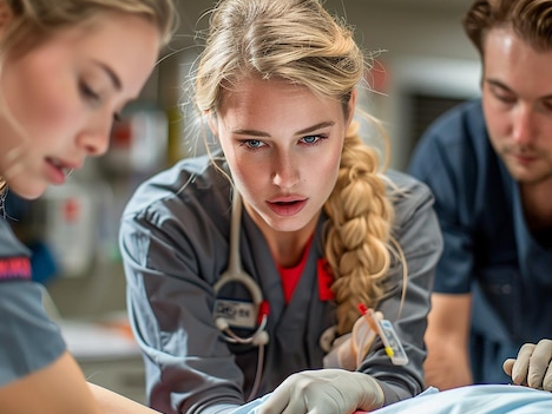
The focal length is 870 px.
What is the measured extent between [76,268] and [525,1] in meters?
2.41

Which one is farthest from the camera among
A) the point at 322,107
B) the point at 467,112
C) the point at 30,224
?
the point at 30,224

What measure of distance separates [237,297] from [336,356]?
183mm

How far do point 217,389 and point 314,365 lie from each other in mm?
173

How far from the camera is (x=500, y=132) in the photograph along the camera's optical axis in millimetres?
1637

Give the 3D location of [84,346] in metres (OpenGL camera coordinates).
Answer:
(-0.64, -0.47, -2.92)

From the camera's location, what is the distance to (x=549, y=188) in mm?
1687

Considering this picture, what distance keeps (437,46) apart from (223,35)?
2.94m

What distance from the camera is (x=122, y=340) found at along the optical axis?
307cm

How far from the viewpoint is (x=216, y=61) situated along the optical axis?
1242 millimetres

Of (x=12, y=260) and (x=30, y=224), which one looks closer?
(x=12, y=260)

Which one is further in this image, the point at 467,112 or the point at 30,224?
the point at 30,224

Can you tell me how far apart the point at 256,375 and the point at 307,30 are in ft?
1.74

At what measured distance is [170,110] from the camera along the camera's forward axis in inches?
131

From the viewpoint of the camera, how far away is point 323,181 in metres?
1.28

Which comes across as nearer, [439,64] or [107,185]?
[107,185]

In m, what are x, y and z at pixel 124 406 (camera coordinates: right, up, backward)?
(-0.20, -0.26, -1.15)

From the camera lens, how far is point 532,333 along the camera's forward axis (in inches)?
59.6

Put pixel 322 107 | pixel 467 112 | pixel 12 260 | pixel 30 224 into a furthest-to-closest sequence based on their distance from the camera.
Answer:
pixel 30 224, pixel 467 112, pixel 322 107, pixel 12 260

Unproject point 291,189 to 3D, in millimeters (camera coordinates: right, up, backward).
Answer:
(23, 25, -1242)

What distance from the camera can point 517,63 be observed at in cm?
153

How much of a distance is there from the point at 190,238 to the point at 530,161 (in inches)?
26.6

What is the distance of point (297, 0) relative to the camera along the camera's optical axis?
1248mm
